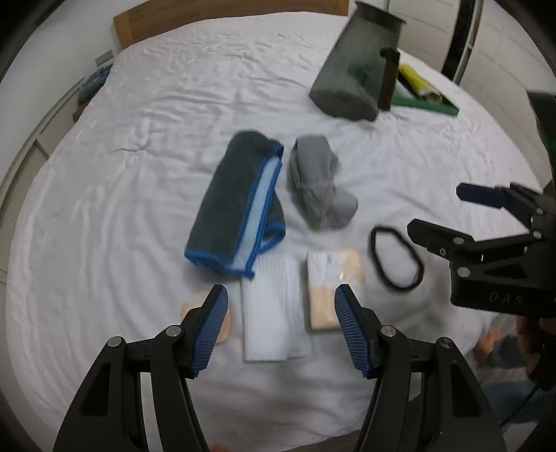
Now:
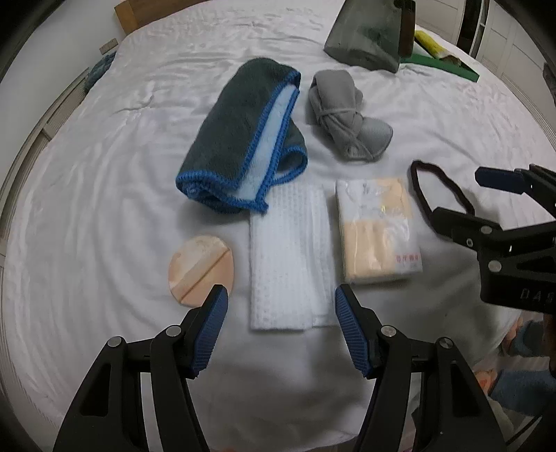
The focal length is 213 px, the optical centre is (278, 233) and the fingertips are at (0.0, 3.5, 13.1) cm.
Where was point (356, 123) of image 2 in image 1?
[327, 198]
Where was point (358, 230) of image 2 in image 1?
[321, 293]
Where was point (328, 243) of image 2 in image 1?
[299, 301]
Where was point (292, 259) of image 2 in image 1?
[273, 312]
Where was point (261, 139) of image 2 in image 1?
[249, 219]
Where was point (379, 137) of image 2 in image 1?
[346, 210]
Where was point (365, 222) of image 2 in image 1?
[326, 287]
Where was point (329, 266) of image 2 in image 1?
[299, 317]
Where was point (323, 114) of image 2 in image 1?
[300, 188]
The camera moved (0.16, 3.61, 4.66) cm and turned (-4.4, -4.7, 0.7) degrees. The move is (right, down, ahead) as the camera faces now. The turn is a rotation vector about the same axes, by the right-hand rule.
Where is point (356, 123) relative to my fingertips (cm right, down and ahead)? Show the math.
Match in image 1: (327, 198)
Lens distortion: too large to triangulate
Estimated depth ≈ 14.1 cm
Right of the camera ≈ 6.0 cm
Down from the camera ≈ -8.5 cm
Offset = (right, down, depth) - fingertips = (6.0, -8.5, 14.1) - (0.0, 3.5, 13.1) = (6.0, -12.0, 1.0) cm
Would the fingertips close on that exact spot? no
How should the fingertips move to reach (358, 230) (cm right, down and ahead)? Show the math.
Match in image 1: (321, 293)
Lens distortion: small
Without the rotation = (321, 293) rotated by (4.4, 4.7, -0.7) degrees = (339, 276)
Shift in y = 276 - 230 = 46 px
Pixels from centre = 276 - 233 = 43 px
Depth = (focal length × move down - pixels from centre × move ahead) / shift = (213 × 3.61 - 43 × 4.66) / 46 = (768.93 - 200.38) / 46 = 568.55 / 46 = 12.4 cm
Right of the camera ≈ 4.9 cm
Down from the camera ≈ -0.2 cm
Offset = (right, down, depth) - fingertips = (4.9, -0.2, 12.4) - (0.0, 3.5, 13.1) = (4.9, -3.7, -0.7) cm
Would the fingertips close on that exact spot? no
